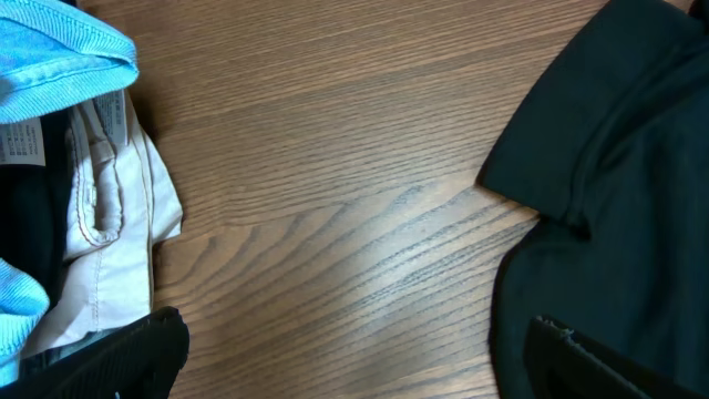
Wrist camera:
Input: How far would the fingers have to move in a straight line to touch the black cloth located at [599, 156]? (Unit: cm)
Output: 24.6 cm
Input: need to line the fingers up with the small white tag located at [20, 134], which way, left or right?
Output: Left
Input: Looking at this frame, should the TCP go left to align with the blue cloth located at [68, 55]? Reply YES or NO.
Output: YES
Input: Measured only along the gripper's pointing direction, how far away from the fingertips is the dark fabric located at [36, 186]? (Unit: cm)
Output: 9.3 cm
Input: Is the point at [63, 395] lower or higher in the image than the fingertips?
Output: Lower
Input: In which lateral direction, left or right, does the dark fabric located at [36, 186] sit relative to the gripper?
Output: Left
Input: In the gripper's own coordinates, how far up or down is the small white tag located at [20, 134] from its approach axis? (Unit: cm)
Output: Up: 2.5 cm
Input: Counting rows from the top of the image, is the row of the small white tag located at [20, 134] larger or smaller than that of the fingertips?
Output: Smaller
